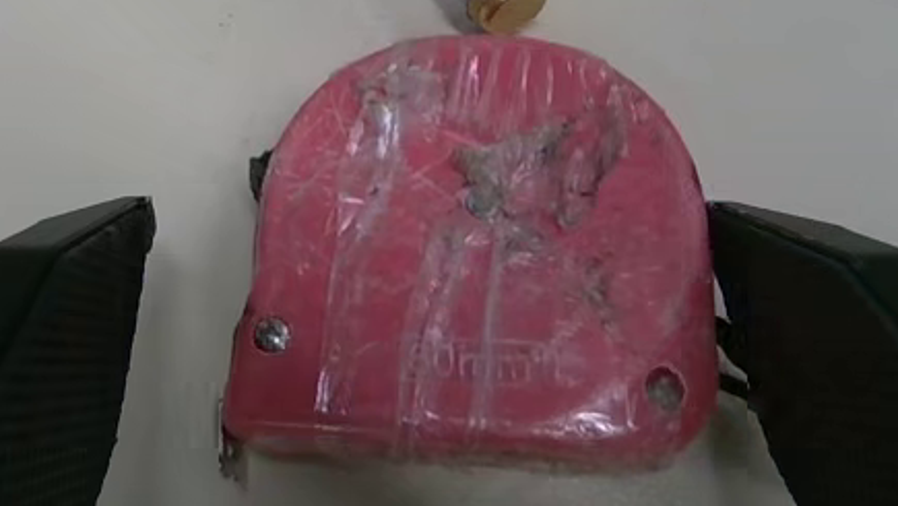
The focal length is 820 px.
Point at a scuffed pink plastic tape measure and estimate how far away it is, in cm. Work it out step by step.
Position in the image: (475, 255)
Opposite edges: (257, 238), (710, 261)
Size in pixels = sqrt((710 - 257)^2 + (261 - 238)^2) = 454 px
Real size: about 5.1 cm
Distance = focal length * real size / size in pixels = 820 * 5.1 / 454 = 9.2 cm
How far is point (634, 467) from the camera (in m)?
0.083
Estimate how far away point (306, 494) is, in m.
0.097
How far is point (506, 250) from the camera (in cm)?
9.2
